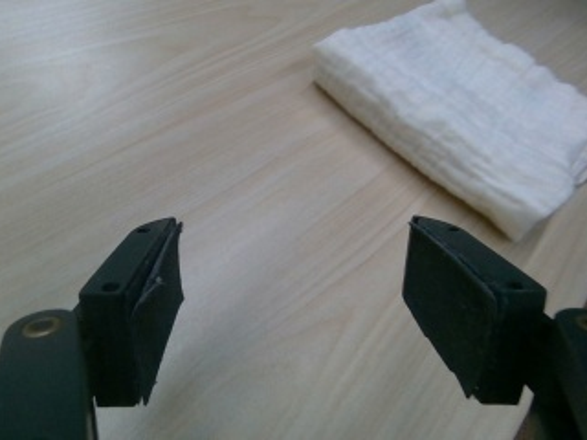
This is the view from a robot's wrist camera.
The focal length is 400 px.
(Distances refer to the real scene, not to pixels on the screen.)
point (454, 307) → point (389, 277) length	10.0 cm.
point-to-point distance point (103, 417)–point (125, 362)	7.4 cm.
point (266, 154) ↔ point (143, 123) distance	6.3 cm.
camera depth of point (103, 417)	12.2 cm.
proximity winner point (125, 362) vs point (266, 154)	Point (125, 362).
range to point (389, 277)	17.9 cm.
extra depth of point (411, 156) over point (454, 307)	13.6 cm.
